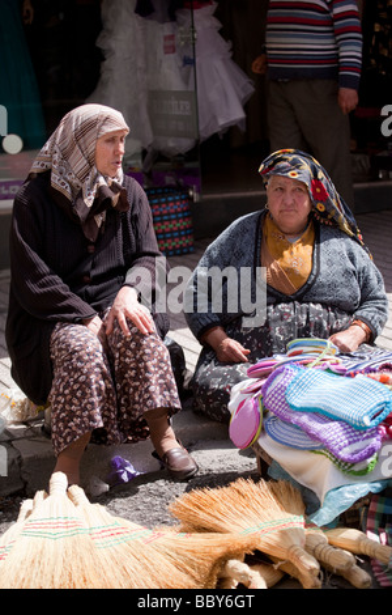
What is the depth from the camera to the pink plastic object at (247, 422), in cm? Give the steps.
Edge pixels: (250, 396), (243, 449)
Actual size across the view ≈ 19.6 cm
Size in pixels = √((250 - 243)² + (449 - 396)²) = 53 px
Focal length ≈ 960 px
Distance = focal length · actual size / size in pixels = 960 · 19.6 / 53 = 355.0 cm
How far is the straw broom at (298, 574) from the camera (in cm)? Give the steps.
Edge pixels: (274, 566), (319, 566)
Actual size across the view ≈ 13.4 cm
Size in pixels = 319 - 274 = 45 px
Distance = focal length · actual size / size in pixels = 960 · 13.4 / 45 = 285.9 cm
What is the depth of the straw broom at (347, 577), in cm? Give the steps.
Edge pixels: (324, 580), (371, 575)
Actual size across the view ≈ 14.0 cm
Size in pixels = √((371 - 324)² + (580 - 575)²) = 47 px
Distance = focal length · actual size / size in pixels = 960 · 14.0 / 47 = 286.0 cm
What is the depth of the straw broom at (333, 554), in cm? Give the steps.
Edge pixels: (305, 530), (351, 568)
Actual size across the view ≈ 17.8 cm
Size in pixels = √((351 - 305)² + (568 - 530)²) = 60 px
Distance = focal length · actual size / size in pixels = 960 · 17.8 / 60 = 284.8 cm
